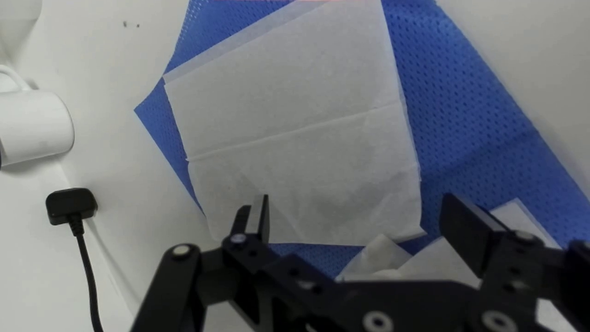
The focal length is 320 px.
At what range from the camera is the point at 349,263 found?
0.218 metres

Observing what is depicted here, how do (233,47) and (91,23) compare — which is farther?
(91,23)

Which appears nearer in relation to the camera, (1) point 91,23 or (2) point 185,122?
(2) point 185,122

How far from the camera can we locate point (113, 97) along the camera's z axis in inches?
12.93

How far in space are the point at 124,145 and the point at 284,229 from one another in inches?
8.38

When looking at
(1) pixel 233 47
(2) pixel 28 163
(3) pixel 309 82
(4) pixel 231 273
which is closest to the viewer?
(4) pixel 231 273

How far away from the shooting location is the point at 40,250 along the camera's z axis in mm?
394

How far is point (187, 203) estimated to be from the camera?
314 mm

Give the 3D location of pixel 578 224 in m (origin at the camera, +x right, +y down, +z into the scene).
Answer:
(0.141, 0.029, 0.154)

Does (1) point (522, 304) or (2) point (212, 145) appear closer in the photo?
(1) point (522, 304)

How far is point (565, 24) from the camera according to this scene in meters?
0.139

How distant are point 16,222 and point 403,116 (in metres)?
0.459

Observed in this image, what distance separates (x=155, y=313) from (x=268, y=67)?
0.166 meters

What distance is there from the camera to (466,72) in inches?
6.22

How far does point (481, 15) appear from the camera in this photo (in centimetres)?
15.3

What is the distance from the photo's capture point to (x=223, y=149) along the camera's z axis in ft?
0.849

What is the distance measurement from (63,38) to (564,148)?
1.456 ft

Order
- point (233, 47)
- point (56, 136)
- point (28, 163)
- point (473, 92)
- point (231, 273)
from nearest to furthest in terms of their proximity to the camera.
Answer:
point (231, 273) → point (473, 92) → point (233, 47) → point (56, 136) → point (28, 163)

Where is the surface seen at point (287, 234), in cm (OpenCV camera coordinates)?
(-0.2, 5.4, 24.9)

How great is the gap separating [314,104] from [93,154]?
0.312m

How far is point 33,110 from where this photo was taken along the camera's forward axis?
1.171 ft

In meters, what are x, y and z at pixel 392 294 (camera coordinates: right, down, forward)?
(0.027, 0.034, 0.083)

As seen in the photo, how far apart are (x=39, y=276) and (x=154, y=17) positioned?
1.133 feet
